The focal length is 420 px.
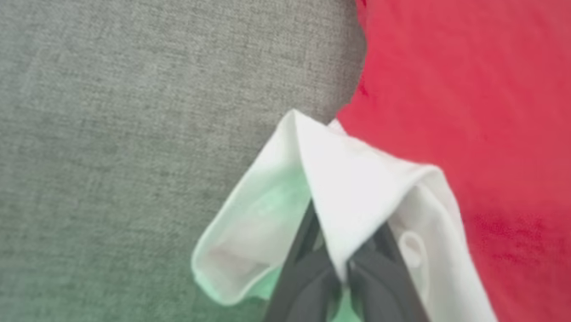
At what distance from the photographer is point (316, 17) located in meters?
0.142

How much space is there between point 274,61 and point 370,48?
0.033m

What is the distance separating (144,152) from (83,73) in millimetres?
28

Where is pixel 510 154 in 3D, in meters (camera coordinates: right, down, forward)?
(0.076, -0.002, 0.132)

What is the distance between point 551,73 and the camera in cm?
15.4

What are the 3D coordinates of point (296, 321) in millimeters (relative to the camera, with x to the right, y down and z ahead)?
(2, 24, 65)

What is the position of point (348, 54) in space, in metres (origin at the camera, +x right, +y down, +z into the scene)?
(0.022, -0.036, 0.138)

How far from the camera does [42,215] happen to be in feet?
0.344

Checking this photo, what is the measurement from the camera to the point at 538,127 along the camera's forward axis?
0.461 feet

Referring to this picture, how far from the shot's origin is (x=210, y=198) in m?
0.113

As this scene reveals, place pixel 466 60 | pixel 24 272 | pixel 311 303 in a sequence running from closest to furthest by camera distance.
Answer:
pixel 311 303 → pixel 24 272 → pixel 466 60

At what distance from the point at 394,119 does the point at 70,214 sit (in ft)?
0.294

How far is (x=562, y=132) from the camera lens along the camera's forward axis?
0.143 metres

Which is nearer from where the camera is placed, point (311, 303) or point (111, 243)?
point (311, 303)

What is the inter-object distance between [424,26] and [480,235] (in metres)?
0.077

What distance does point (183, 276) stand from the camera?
10.6 centimetres

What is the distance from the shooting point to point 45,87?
0.115 metres

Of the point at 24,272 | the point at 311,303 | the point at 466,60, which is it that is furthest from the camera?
the point at 466,60

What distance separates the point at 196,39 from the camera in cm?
12.9

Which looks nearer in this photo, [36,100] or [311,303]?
[311,303]

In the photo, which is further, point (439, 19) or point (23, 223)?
point (439, 19)
